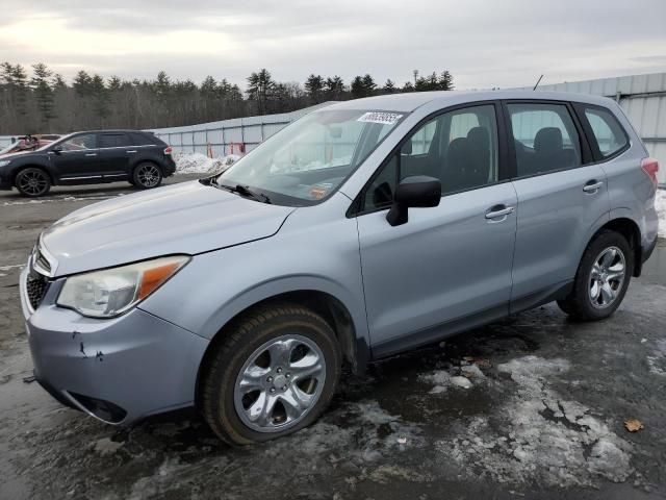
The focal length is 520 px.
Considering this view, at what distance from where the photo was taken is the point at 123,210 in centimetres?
304

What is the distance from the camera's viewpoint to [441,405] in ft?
9.91

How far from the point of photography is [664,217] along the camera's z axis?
8125mm

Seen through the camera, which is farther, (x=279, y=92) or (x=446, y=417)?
(x=279, y=92)

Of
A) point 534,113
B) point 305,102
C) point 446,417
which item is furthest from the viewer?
point 305,102

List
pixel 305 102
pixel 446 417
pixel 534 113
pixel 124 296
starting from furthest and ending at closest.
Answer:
pixel 305 102, pixel 534 113, pixel 446 417, pixel 124 296

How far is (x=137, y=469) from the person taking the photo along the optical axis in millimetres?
2502

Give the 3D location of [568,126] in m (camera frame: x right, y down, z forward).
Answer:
(1.74, -0.91, 3.85)

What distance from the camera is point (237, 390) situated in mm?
2479

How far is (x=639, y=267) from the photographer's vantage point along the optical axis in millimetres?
4359

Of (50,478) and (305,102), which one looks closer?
(50,478)

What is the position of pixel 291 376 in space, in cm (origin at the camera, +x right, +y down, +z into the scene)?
(-21, 64, 266)

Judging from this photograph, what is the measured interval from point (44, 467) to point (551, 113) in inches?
153

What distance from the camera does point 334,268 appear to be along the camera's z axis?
104 inches

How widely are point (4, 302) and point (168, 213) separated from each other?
3162mm

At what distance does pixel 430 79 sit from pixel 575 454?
221ft

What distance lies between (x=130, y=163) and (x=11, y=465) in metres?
12.8

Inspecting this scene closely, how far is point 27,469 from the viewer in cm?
254

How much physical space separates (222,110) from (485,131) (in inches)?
2978

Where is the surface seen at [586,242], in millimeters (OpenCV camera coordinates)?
(1860, -57, 3826)

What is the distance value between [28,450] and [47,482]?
36cm

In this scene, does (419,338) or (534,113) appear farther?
(534,113)

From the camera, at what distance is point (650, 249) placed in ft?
14.3
